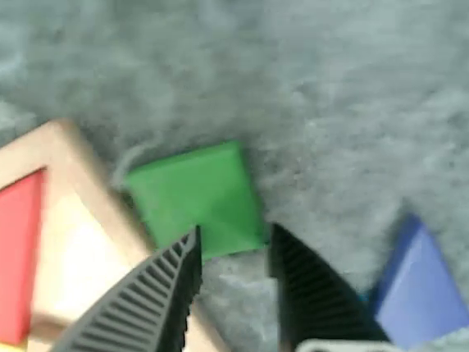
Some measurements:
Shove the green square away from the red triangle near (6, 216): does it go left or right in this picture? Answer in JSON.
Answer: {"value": "right"}
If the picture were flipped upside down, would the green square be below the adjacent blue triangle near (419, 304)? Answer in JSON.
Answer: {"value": "yes"}
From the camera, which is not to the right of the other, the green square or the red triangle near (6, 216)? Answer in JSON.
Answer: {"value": "the red triangle"}
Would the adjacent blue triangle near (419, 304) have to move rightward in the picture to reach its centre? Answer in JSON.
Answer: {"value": "no"}
